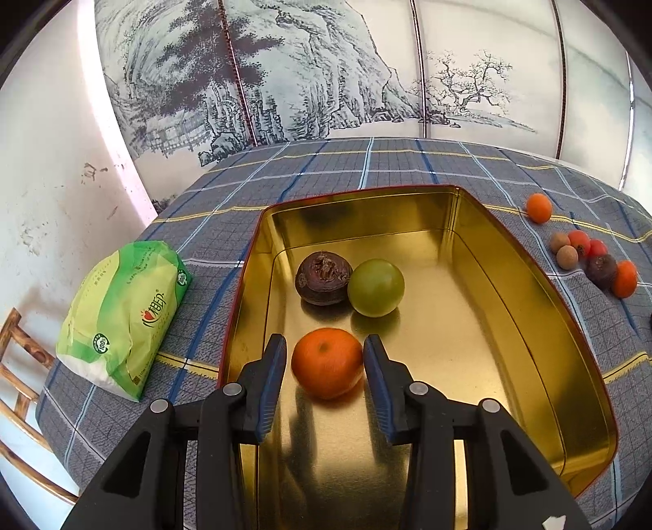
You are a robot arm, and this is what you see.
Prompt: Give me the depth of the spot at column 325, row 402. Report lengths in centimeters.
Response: ~13.0 cm

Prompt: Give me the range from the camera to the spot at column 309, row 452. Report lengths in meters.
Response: ~0.109 m

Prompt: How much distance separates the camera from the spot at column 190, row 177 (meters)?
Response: ~0.719 m

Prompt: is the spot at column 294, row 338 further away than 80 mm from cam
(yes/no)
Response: yes

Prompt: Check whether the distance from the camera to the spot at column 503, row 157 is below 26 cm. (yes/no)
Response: no

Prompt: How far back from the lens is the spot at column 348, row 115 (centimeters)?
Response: ~57.8 cm

